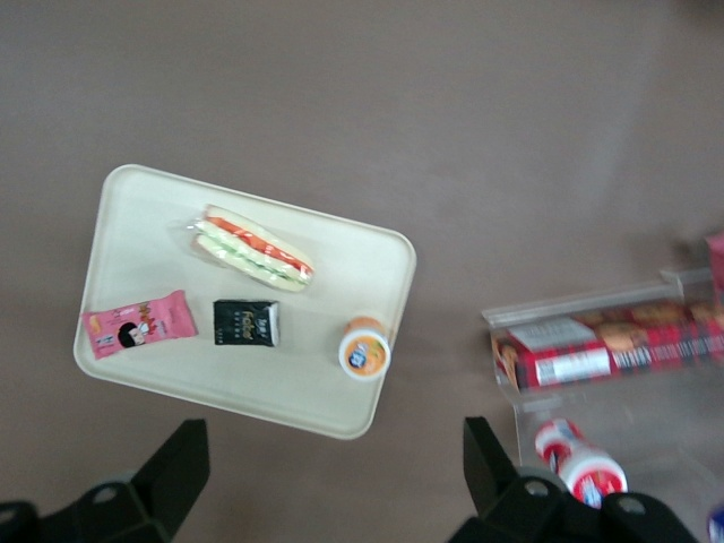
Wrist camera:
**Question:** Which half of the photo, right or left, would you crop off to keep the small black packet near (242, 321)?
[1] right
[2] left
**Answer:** [1] right

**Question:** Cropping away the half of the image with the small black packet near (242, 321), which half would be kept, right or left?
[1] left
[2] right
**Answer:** [2] right

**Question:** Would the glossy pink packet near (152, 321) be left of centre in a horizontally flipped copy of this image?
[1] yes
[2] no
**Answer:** [2] no

